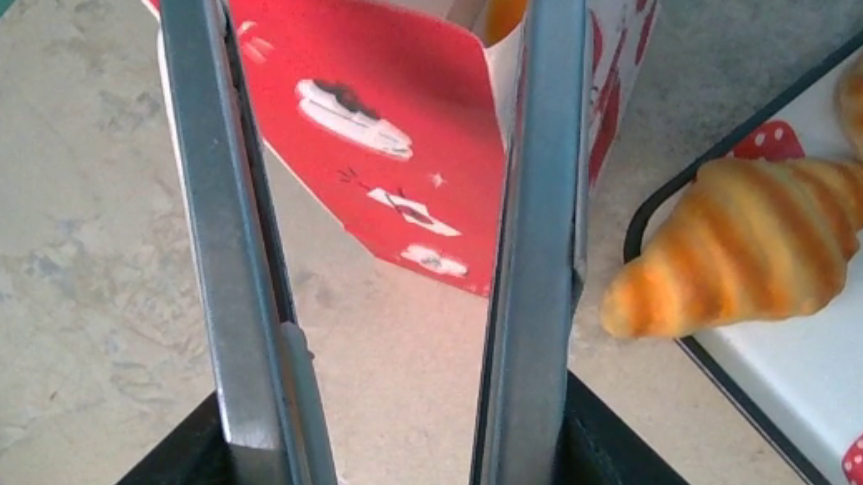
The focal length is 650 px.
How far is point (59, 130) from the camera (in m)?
0.50
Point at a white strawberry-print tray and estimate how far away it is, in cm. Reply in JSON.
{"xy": [827, 382], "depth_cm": 31.0}
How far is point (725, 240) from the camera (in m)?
0.30
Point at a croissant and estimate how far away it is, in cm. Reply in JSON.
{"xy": [757, 244], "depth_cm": 29.3}
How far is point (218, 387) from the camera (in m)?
0.08
